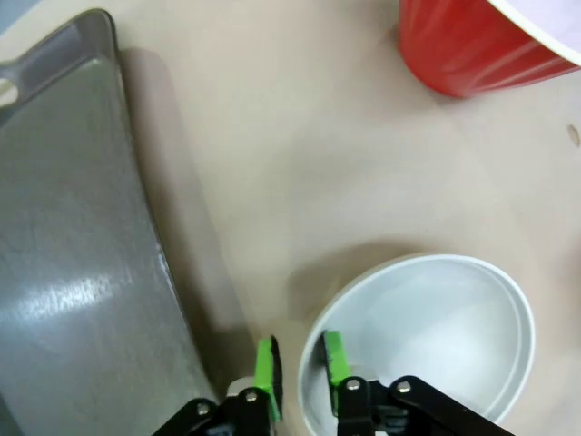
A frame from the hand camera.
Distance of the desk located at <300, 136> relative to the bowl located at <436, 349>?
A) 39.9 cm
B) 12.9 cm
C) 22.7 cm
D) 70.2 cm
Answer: B)
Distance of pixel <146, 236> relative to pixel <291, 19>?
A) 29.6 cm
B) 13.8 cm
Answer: B)
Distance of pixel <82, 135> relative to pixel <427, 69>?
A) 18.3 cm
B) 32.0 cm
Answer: A)
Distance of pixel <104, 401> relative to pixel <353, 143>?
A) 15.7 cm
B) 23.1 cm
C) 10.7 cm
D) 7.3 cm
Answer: B)
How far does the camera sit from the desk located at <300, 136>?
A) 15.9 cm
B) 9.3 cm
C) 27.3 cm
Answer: A)
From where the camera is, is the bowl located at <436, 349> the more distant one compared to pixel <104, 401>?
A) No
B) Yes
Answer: A)
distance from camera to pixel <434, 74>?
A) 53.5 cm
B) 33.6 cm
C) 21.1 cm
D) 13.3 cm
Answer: D)
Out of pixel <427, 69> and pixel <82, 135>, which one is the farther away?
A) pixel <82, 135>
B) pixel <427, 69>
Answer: A)
